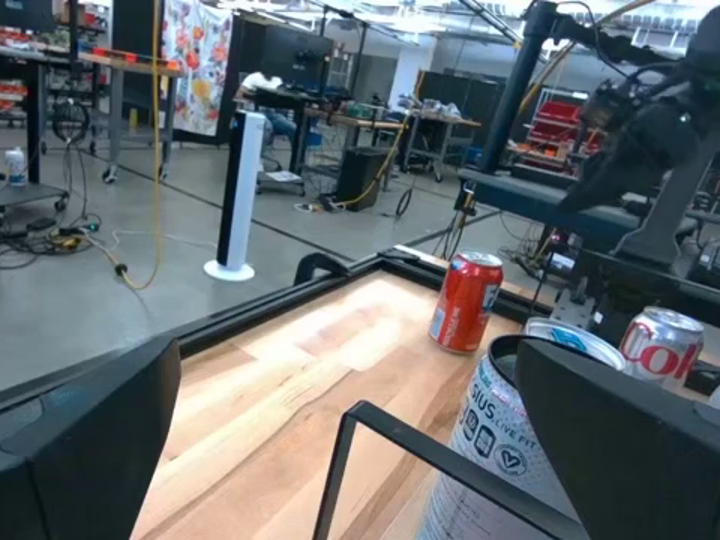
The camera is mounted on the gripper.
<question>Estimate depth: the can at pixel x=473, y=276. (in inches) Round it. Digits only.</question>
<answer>23</answer>
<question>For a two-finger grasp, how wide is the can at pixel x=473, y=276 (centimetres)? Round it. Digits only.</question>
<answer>7</answer>
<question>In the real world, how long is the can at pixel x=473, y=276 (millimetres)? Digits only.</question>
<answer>129</answer>
